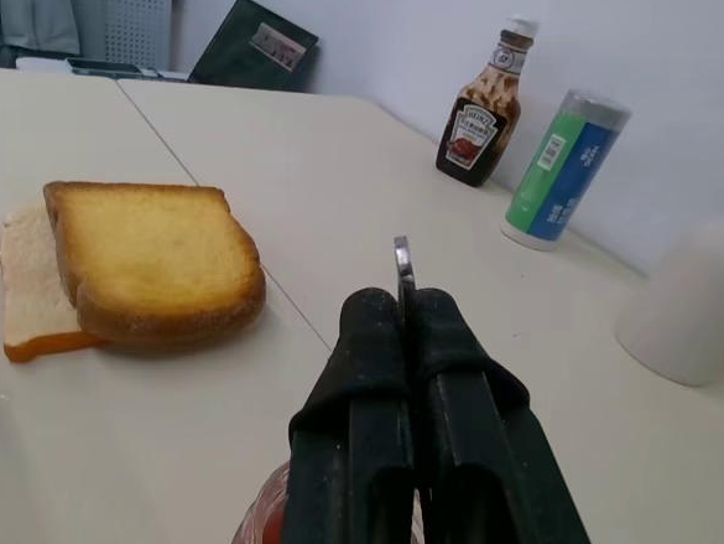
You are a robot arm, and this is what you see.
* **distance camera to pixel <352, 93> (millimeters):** 842
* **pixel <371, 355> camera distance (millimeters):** 72
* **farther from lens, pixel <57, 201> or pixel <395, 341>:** pixel <57, 201>
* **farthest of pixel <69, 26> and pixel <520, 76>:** pixel <69, 26>
